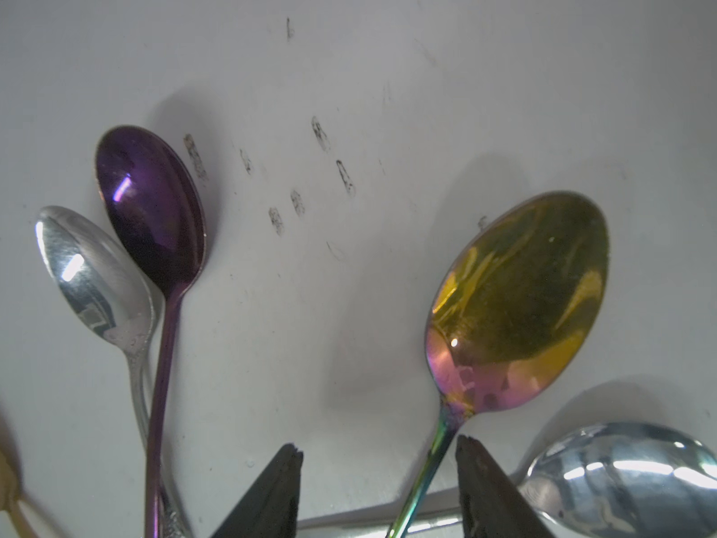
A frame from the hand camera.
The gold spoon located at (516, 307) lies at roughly nine centimetres from the camera.
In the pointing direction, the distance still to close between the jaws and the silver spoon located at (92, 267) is three centimetres.
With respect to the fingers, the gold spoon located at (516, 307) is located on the right.
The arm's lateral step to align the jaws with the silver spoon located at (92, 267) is nine centimetres left.
